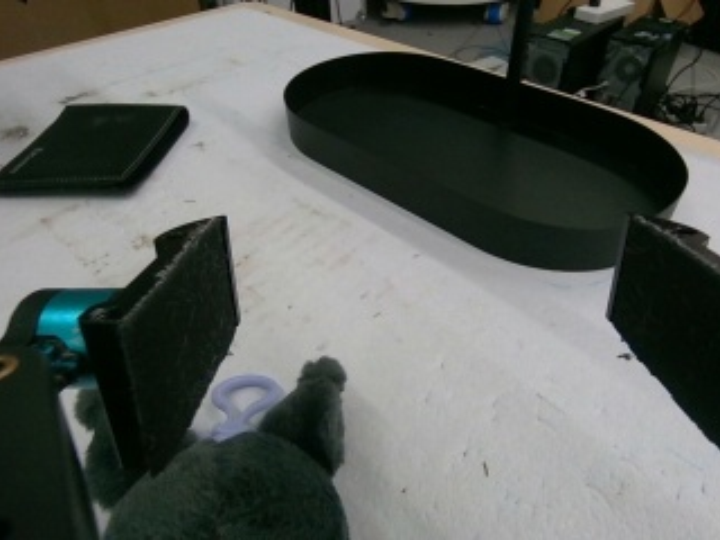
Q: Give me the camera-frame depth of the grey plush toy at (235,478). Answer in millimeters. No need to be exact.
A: 134 mm
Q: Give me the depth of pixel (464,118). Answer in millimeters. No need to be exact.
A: 396 mm
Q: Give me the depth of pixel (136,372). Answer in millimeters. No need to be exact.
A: 70 mm
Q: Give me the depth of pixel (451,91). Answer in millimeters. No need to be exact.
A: 413 mm
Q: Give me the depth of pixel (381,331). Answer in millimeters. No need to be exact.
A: 235 mm
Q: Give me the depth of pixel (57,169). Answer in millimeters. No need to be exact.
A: 337 mm
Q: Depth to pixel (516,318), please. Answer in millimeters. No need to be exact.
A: 238 mm
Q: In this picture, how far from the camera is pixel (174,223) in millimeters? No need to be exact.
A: 306 mm
